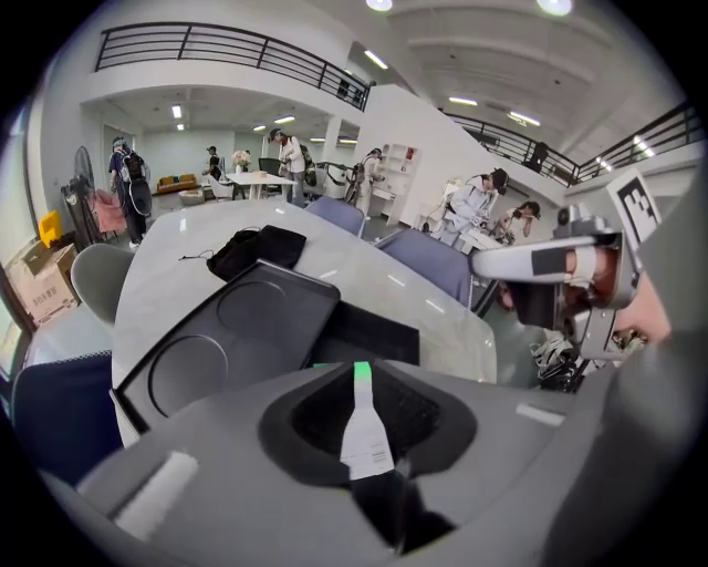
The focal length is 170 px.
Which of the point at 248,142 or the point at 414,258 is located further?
the point at 248,142

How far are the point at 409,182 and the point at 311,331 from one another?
412.7 centimetres

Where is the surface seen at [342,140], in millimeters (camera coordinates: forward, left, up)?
(3955, 403, 4119)

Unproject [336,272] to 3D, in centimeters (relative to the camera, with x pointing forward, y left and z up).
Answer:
(38.3, 4.5, 2.2)

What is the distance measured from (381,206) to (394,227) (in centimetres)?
69.6

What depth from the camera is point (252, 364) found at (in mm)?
124

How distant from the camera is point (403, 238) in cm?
57.6

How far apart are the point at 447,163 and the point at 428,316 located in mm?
3953

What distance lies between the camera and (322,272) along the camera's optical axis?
370mm

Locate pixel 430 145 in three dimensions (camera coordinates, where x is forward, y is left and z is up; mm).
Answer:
(2796, -1587, 2924)

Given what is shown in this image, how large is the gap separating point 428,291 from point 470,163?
12.736 feet

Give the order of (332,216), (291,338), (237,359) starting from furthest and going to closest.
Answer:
(332,216), (291,338), (237,359)

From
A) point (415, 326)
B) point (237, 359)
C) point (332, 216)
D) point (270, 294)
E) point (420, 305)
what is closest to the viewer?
point (237, 359)

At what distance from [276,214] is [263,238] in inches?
11.75

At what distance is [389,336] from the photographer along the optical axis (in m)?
0.230

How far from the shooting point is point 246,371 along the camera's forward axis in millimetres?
117

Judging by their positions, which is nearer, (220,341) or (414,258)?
(220,341)

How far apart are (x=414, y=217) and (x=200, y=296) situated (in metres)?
4.015

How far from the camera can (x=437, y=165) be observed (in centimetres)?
291.0

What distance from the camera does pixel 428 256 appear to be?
1.735ft

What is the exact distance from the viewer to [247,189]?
1553mm

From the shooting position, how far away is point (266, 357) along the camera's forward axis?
0.437 feet

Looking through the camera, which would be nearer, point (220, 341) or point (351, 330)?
point (220, 341)
